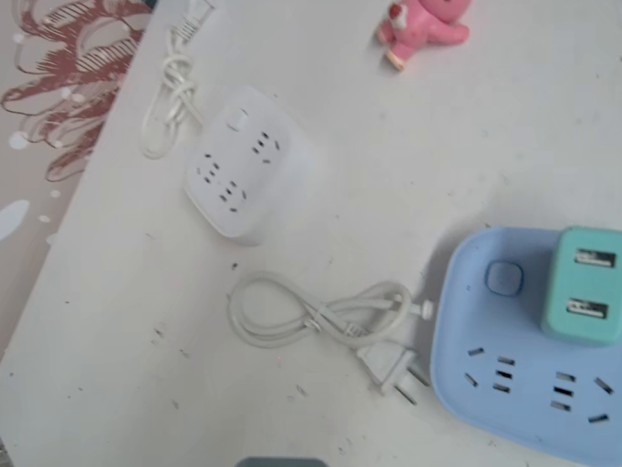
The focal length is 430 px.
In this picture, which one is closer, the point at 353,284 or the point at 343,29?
the point at 353,284

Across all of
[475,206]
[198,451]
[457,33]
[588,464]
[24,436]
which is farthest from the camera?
[24,436]

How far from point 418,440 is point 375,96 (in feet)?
0.71

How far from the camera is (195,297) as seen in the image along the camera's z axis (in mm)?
366

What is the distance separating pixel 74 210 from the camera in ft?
1.59

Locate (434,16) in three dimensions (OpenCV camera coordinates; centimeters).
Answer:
(7.7, -12.7, 28.6)

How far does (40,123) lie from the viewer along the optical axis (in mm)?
460

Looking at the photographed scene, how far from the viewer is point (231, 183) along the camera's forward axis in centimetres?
33.1

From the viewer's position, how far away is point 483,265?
0.764ft

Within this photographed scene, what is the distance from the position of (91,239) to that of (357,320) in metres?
0.32

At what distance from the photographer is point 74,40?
458mm

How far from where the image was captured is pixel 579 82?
0.845ft

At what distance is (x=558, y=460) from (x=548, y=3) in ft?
0.79

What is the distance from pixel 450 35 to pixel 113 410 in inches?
15.78

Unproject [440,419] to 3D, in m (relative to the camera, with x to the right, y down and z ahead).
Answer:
(0.075, 0.103, 0.255)

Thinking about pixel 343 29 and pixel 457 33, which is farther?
pixel 343 29

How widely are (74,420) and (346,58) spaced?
16.06 inches

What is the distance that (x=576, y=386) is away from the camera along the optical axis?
0.20 meters

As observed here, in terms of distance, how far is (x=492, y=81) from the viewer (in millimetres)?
281

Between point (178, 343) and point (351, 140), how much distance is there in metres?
0.21

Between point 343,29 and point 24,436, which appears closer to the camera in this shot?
point 343,29

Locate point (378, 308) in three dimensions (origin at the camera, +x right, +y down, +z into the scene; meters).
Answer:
(0.041, 0.044, 0.272)

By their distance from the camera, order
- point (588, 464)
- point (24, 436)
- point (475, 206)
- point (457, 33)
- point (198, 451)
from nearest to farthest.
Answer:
point (588, 464) < point (475, 206) < point (457, 33) < point (198, 451) < point (24, 436)
